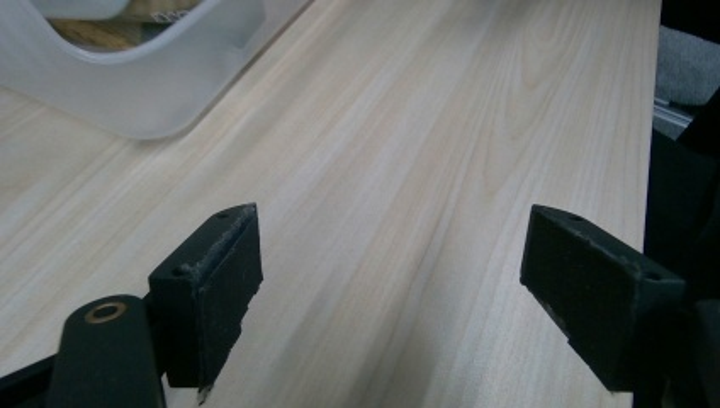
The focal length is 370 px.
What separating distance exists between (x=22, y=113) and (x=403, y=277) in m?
0.18

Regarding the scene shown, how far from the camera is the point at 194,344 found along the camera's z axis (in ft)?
0.21

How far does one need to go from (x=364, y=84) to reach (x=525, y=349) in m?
0.15

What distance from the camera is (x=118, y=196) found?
14.9cm

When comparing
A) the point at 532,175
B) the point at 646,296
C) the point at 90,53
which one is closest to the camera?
the point at 646,296

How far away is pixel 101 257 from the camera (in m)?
0.14

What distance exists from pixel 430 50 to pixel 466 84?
0.03 metres

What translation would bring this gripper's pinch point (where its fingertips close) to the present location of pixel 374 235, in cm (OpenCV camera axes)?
(-0.4, 0.5, 3.9)

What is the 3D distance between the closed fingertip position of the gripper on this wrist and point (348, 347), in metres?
0.05

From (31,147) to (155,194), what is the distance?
0.197 ft

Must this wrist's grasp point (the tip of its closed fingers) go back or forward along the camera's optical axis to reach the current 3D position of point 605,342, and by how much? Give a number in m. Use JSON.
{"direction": "back", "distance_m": 0.044}

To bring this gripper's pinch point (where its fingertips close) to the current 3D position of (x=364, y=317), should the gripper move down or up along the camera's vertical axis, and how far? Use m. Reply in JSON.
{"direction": "down", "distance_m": 0.034}

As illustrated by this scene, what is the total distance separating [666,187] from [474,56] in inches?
7.40

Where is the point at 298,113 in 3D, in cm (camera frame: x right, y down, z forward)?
(-3.1, -4.5, 18.2)

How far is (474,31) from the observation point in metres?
0.23

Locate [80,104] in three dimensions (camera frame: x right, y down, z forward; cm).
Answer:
(-10.8, -3.9, 14.1)

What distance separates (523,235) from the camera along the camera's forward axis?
0.16m

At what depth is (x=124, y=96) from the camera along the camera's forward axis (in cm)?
13.5

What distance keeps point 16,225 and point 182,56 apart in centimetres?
9.0

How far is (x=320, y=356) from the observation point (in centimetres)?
12.6

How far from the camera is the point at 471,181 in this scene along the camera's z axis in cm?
17.2

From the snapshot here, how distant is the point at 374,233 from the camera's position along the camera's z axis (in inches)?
6.01

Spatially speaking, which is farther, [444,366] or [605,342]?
[444,366]

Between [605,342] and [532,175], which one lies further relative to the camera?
[532,175]

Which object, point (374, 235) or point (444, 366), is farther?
point (374, 235)

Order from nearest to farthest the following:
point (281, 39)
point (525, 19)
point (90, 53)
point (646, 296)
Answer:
point (646, 296)
point (90, 53)
point (281, 39)
point (525, 19)

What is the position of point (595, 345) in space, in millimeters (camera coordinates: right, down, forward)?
(46, 28, 72)
